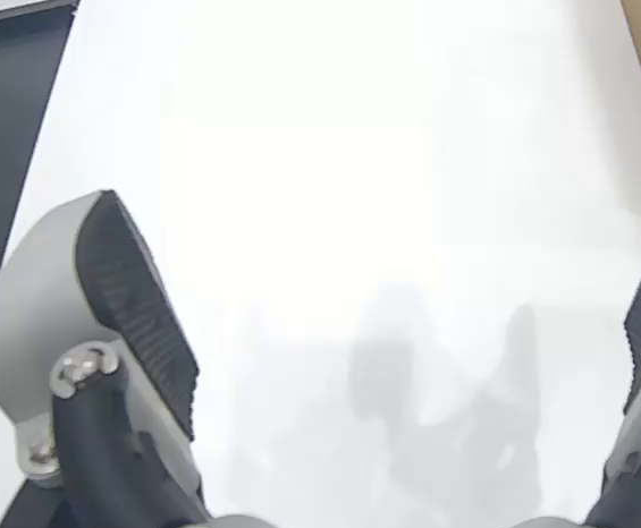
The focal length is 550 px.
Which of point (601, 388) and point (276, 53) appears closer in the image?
point (601, 388)

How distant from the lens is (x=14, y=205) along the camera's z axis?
0.59m

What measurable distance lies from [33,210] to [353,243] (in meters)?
0.18

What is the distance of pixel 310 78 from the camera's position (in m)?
0.29

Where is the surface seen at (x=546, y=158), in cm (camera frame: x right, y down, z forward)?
(10.6, -4.9, 24.2)

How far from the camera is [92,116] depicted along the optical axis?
0.32 m

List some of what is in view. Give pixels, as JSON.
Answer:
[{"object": "links", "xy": [107, 450]}]

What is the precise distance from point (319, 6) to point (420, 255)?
0.543 feet

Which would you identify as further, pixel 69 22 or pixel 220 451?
pixel 69 22

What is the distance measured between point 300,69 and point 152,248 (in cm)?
12.3

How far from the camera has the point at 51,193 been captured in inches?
11.97

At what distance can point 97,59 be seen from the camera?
33.1 cm

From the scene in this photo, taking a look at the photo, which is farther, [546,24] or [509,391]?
[546,24]

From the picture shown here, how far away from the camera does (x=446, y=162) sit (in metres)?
0.25

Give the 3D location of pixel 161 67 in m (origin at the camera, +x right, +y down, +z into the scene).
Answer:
(-0.093, -0.115, 0.317)

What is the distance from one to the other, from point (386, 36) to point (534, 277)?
0.15 meters

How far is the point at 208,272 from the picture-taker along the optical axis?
0.27 metres

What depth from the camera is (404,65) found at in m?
0.28
